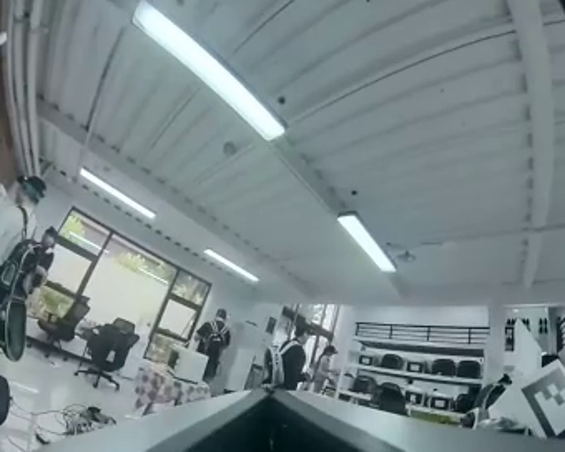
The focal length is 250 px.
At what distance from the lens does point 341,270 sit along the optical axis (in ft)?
14.156

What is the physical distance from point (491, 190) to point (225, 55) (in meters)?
2.621

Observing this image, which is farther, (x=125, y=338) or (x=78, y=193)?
(x=78, y=193)

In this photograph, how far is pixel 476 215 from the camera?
7.917 feet

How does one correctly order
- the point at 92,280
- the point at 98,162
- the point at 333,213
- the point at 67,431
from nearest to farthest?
the point at 67,431 → the point at 333,213 → the point at 98,162 → the point at 92,280

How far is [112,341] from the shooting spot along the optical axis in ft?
9.154

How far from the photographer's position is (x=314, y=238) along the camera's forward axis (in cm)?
370.5

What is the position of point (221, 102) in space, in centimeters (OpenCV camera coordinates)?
(-52.9, -112.7, 217.5)

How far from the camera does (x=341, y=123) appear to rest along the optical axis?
6.874ft

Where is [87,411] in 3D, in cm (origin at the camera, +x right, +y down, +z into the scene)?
(-173.1, 157.2, 147.6)

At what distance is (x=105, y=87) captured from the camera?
216.9 cm

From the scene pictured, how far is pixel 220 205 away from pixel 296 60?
2.339 m

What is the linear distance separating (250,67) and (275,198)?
5.285 feet

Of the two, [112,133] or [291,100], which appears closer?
[291,100]

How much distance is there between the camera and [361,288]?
4738 millimetres

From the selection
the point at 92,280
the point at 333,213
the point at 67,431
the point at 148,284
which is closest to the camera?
the point at 67,431

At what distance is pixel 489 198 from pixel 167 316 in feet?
17.858

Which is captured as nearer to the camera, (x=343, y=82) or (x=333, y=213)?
(x=343, y=82)

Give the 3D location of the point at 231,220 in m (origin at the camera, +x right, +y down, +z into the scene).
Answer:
(-0.787, -0.100, 3.894)

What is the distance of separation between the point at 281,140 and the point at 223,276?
11.930 ft

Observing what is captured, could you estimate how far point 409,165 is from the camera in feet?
7.298

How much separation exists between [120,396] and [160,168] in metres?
3.200

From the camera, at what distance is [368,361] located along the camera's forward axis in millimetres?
3484
